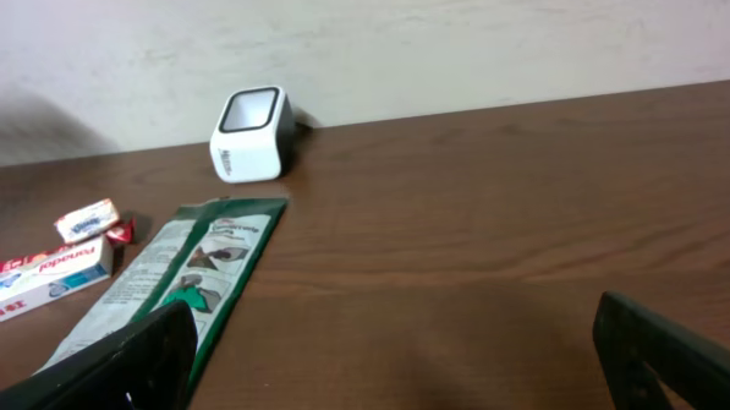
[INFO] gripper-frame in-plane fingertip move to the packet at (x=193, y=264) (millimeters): left: 178 and down: 142
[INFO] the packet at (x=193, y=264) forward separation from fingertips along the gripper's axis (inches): 8.9
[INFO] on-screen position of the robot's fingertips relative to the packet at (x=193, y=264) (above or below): below
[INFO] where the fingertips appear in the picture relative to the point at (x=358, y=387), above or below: above
